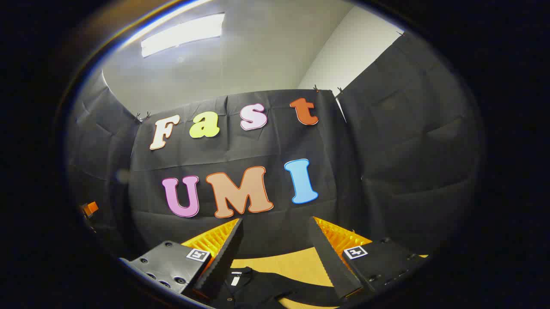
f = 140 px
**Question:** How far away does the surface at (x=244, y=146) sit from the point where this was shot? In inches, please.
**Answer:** 35.2 in.

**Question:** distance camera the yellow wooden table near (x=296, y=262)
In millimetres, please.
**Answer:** 585 mm.

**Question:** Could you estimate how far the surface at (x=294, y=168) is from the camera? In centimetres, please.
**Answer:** 89.2 cm.

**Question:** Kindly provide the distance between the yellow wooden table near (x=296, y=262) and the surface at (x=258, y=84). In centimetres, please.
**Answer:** 316.5 cm.

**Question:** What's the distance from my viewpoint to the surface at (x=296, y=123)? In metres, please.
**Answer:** 1.008 m.

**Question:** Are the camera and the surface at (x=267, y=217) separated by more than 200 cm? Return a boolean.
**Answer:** False

